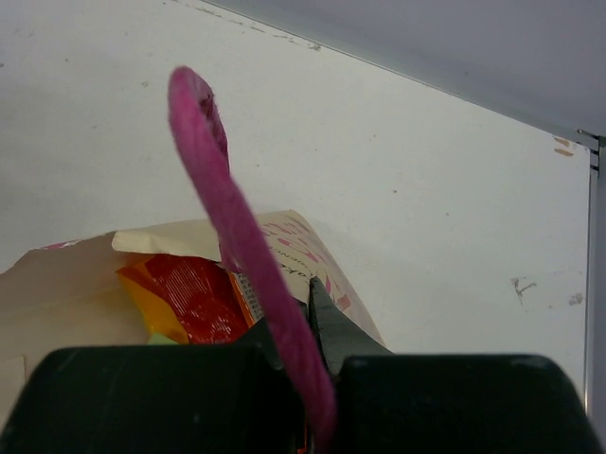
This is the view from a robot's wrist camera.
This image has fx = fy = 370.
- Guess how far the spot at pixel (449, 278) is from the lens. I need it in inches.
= 18
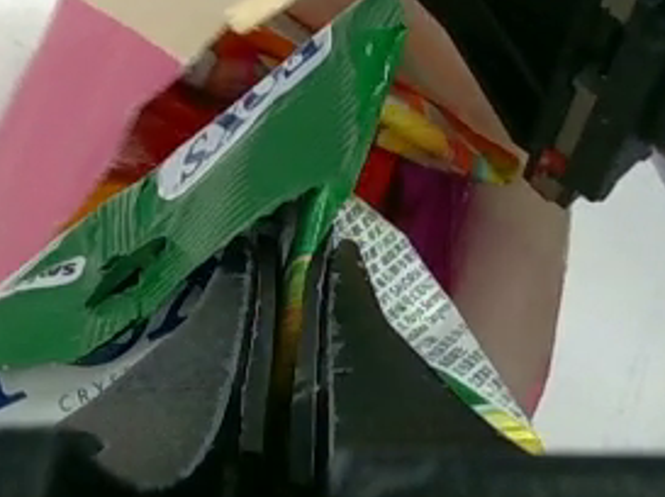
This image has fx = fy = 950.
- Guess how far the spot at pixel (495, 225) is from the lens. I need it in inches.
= 15
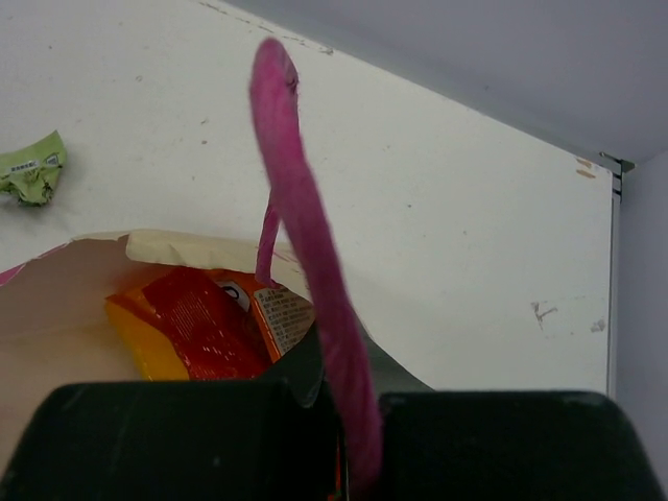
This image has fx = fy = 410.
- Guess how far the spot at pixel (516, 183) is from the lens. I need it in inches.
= 22
